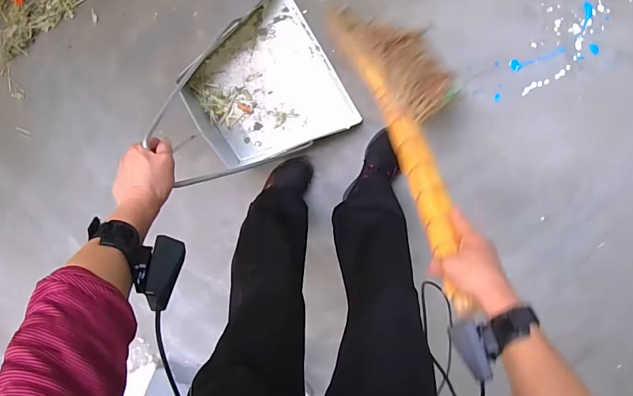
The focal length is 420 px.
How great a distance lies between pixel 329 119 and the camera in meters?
0.945

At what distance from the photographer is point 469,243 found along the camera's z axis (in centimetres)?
46.2

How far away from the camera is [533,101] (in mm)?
898

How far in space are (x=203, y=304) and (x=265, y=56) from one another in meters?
0.747

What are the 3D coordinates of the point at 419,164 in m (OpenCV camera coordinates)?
(0.143, -0.048, 0.577)

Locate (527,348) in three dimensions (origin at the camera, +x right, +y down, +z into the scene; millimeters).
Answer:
(198, 140, 340)

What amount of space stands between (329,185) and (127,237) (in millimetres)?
700

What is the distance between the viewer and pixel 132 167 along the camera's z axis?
42.6 cm

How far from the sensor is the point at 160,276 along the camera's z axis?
0.368 meters

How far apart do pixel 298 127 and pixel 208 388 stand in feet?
2.158

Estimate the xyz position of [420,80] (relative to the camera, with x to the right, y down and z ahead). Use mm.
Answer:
(196, -233, 776)

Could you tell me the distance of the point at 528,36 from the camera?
2.723 ft

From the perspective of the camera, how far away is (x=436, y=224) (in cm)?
52.0

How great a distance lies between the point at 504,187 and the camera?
987 millimetres

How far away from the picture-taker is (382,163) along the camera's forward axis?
93.6 centimetres
